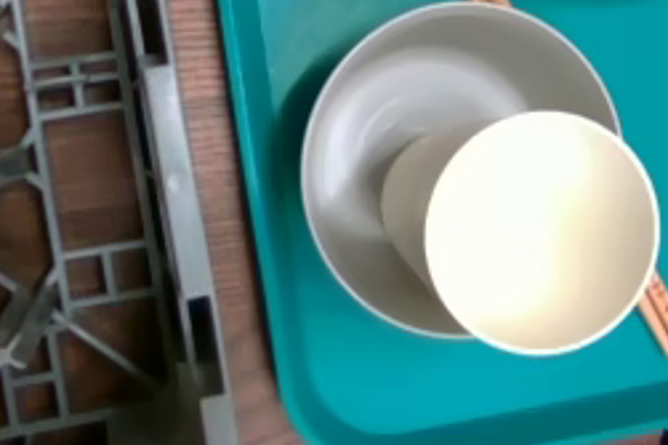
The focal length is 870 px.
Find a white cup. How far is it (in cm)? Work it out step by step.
Location: (520, 203)
Endpoints: (410, 265), (655, 206)
Span in the image = √((655 − 410)² + (265 − 206)²) = 252 px
Physical span ≈ 8.0 cm
Depth = focal length × physical span / span in the image = 870 × 8.0 / 252 = 27.6 cm
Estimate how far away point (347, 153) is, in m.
0.343
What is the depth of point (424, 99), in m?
0.346
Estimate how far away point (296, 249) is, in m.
0.349
